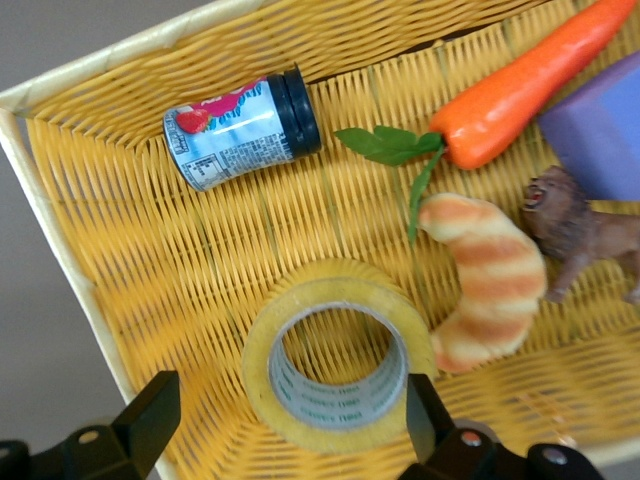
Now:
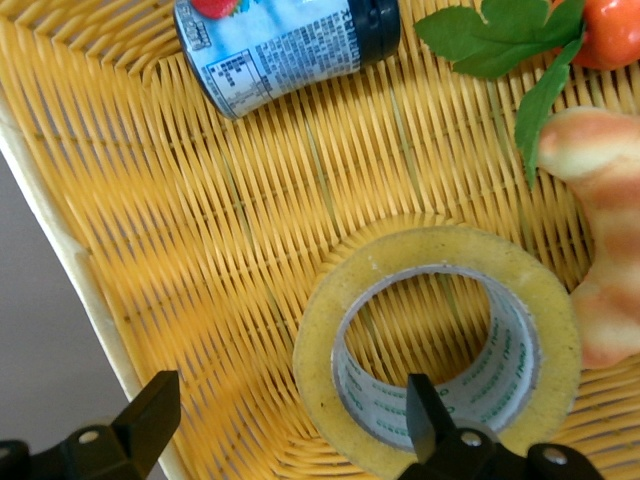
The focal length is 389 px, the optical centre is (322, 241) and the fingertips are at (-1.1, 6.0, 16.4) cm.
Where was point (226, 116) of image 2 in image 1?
[198, 190]
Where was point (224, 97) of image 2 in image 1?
[197, 181]
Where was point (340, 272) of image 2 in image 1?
[274, 305]
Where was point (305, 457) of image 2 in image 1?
[253, 437]
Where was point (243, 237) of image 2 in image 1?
[209, 270]
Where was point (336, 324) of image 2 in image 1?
[271, 340]
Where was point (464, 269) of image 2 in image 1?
[357, 306]
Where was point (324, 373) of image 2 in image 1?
[262, 374]
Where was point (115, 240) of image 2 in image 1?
[113, 275]
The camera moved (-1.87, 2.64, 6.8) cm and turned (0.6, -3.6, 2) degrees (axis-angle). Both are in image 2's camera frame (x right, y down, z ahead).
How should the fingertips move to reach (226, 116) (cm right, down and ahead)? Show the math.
In image 1: (198, 190)
Lens distortion: small
With the camera's turn undone = (198, 190) rotated by (-0.6, 3.6, -2) degrees = (223, 199)
Parallax in y = 199 - 116 = 83 px
Pixels from centre = 199 - 241 = -42 px
Depth = (focal length · move down - pixels from centre · move ahead) / parallax = (389 · 2.64 - (-42) · 6.8) / 83 = (1026.96 - (-285.6)) / 83 = 1312.56 / 83 = 15.8 cm
Right of the camera = (x - centre x) · depth / focal length = (226 - 322) · 15.8 / 389 = -3.9 cm
Down from the camera = (y - centre y) · depth / focal length = (116 - 241) · 15.8 / 389 = -5.1 cm
Offset = (right, down, depth) - fingertips = (-3.9, -5.1, 15.8) - (-1.1, 6.0, 16.4) = (-2.8, -11.1, -0.6) cm
Between the fingers? no
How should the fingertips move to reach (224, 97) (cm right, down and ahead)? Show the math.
In image 1: (197, 181)
Lens distortion: small
With the camera's turn undone = (197, 181) rotated by (-0.6, 3.6, -2) degrees = (222, 190)
Parallax in y = 190 - 97 = 93 px
Pixels from centre = 190 - 241 = -51 px
Depth = (focal length · move down - pixels from centre · move ahead) / parallax = (389 · 2.64 - (-51) · 6.8) / 93 = (1026.96 - (-346.8)) / 93 = 1373.76 / 93 = 14.8 cm
Right of the camera = (x - centre x) · depth / focal length = (224 - 322) · 14.8 / 389 = -3.7 cm
Down from the camera = (y - centre y) · depth / focal length = (97 - 241) · 14.8 / 389 = -5.5 cm
Offset = (right, down, depth) - fingertips = (-3.7, -5.5, 14.8) - (-1.1, 6.0, 16.4) = (-2.6, -11.5, -1.6) cm
Between the fingers? no
